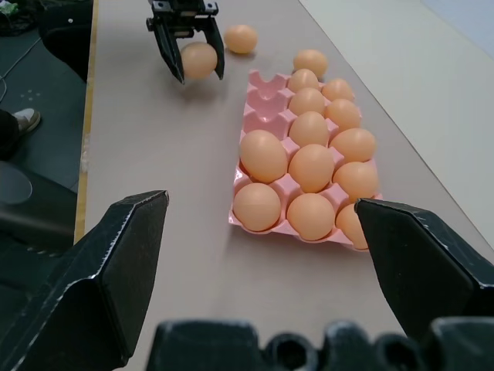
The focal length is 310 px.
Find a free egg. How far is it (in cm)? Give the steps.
Location: (240, 39)
Edges: (241, 25), (241, 54)
Size in the image = 54 − 25 = 29 px
True size ≈ 3.9 cm
Depth = focal length × true size / size in the image = 310 × 3.9 / 29 = 41.7 cm
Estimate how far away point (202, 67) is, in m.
0.35
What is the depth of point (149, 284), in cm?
8.1
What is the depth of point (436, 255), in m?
0.07
